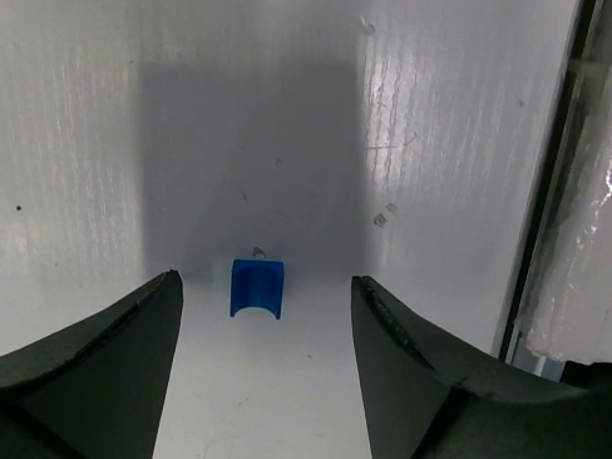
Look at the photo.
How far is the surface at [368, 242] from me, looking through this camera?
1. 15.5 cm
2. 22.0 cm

1. 15.5 cm

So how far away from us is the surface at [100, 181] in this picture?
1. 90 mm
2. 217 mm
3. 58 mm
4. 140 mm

4. 140 mm

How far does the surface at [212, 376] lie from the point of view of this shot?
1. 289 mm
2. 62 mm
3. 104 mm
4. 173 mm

4. 173 mm

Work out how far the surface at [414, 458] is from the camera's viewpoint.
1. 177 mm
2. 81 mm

2. 81 mm

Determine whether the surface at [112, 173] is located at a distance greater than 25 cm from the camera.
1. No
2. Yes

1. No

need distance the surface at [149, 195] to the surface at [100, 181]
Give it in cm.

1.5 cm

